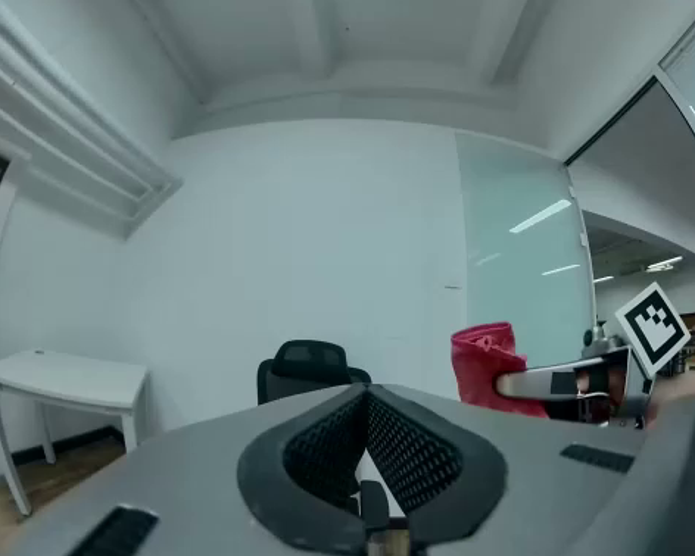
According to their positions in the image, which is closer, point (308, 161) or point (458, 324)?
point (458, 324)

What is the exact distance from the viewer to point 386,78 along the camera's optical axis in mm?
1560

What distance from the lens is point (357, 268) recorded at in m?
1.149

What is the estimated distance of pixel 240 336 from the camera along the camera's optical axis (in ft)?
3.684

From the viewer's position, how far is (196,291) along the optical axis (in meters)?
1.199

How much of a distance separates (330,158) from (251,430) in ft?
4.885

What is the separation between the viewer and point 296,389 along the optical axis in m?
0.949

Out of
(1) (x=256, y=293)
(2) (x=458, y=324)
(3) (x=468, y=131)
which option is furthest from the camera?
(3) (x=468, y=131)

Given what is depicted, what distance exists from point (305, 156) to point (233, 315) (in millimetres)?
1066

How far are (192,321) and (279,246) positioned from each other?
685 millimetres

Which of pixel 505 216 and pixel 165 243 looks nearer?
pixel 505 216

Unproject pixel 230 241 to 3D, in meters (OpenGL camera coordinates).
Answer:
(-0.700, 0.213, -1.247)

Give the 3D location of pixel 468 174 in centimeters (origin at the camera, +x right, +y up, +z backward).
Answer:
(76.6, 66.6, -121.5)

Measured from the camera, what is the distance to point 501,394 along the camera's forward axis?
0.174 metres

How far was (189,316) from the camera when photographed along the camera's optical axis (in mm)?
1170

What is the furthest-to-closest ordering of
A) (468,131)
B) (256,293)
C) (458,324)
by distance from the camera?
(468,131) → (256,293) → (458,324)

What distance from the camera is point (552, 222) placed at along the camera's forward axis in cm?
109.8

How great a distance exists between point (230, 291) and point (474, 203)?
4.964ft

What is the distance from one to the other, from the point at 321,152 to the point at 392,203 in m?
0.591

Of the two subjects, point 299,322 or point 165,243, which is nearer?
point 299,322

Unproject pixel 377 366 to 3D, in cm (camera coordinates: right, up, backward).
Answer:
(14.4, -43.8, -103.6)

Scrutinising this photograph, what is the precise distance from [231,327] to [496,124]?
2429 mm

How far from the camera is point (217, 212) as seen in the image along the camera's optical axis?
51.25 inches
